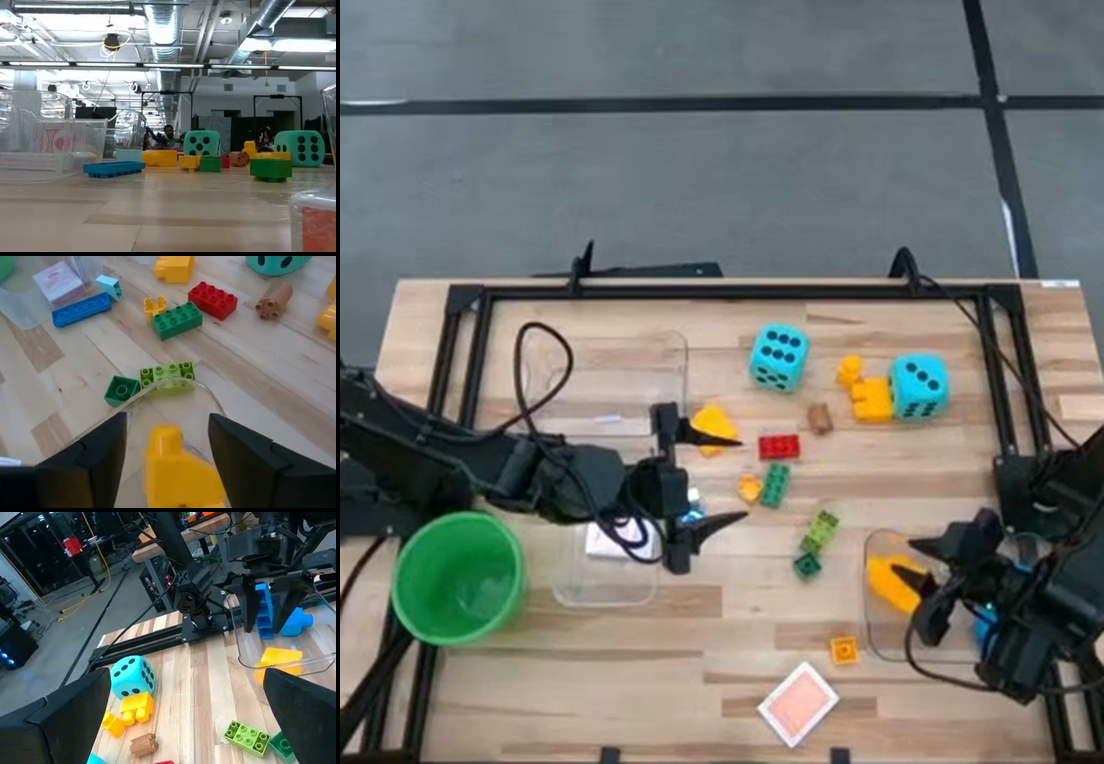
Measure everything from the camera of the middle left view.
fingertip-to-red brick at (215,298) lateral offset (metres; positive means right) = 0.084
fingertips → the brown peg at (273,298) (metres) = 0.261
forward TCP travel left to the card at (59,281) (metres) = 0.342
